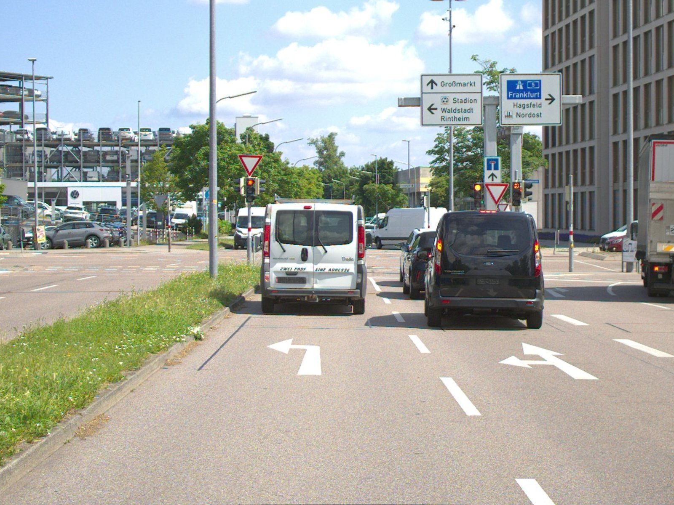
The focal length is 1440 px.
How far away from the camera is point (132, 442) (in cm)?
1017

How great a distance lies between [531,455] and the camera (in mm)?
9726

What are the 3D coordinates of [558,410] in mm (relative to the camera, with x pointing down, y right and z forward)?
(1349, 1897, 12357)

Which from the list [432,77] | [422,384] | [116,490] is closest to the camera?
[116,490]

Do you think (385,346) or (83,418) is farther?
(385,346)

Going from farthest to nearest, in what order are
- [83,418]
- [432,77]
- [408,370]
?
[432,77], [408,370], [83,418]

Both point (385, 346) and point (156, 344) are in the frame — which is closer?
point (156, 344)

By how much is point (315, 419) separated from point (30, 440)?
3008 mm

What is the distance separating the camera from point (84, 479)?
8649 mm

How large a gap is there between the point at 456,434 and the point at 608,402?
2.77m

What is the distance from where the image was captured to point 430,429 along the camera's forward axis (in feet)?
36.2

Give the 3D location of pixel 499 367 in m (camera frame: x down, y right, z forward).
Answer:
(1.29, 1.83, 16.28)

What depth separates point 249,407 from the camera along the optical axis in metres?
12.3

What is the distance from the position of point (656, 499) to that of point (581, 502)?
1.61 feet

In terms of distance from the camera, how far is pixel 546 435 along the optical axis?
35.5 ft

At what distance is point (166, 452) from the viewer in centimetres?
973

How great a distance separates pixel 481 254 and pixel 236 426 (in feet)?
38.1

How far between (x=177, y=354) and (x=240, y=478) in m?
7.25

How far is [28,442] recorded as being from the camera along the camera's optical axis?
900cm

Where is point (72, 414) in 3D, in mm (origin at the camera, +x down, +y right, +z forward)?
(1145, -1883, 10292)

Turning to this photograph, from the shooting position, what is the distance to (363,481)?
28.4 ft

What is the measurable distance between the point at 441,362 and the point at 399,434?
6.10 meters

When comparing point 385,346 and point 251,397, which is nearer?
point 251,397
